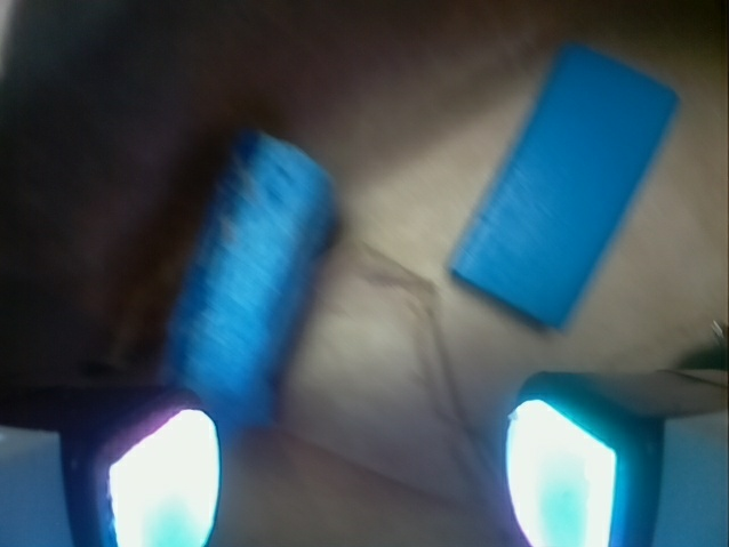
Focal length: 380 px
In the actual world, the point at (329, 227) is how far from the point at (291, 423)?
A: 133 millimeters
B: 32 millimeters
C: 65 millimeters
D: 16 millimeters
C
The point at (539, 33) to the point at (547, 47), how far in millimeters? A rough figure will do.
5 millimeters
Roughly how far is the point at (293, 201) from the point at (360, 161) in the actual scene?
A: 32 millimeters
B: 140 millimeters
C: 67 millimeters
D: 292 millimeters
A
